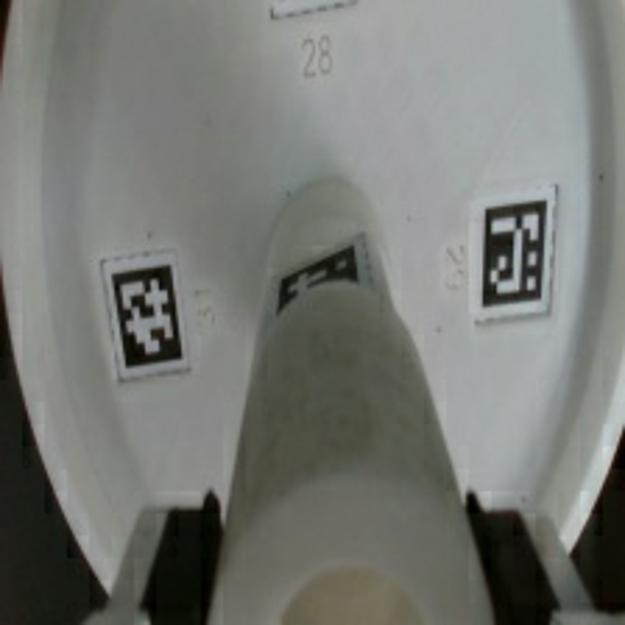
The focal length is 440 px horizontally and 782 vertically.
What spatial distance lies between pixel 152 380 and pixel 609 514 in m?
0.194

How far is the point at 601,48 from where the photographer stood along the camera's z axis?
0.146 meters

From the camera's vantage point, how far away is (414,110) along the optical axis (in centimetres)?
15.3

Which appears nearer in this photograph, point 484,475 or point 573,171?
point 573,171

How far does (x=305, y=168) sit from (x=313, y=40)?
24 mm

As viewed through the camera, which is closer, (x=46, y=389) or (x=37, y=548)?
(x=46, y=389)

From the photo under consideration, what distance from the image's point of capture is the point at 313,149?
0.156m

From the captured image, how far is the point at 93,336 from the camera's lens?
6.63 inches

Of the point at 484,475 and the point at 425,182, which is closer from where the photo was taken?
the point at 425,182

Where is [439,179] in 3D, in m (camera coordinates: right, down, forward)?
(0.044, -0.026, 0.158)

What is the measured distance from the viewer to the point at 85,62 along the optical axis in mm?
146

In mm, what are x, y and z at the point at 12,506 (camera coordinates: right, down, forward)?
(-127, 47, 184)

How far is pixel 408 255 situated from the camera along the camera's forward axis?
164mm

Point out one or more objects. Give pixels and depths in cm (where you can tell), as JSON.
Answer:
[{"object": "disc", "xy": [85, 140], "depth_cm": 15.2}, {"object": "leg", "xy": [336, 419]}]

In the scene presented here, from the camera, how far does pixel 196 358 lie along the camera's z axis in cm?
17.1

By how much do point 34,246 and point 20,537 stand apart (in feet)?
0.261

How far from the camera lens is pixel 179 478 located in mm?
181

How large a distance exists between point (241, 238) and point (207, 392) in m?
0.038
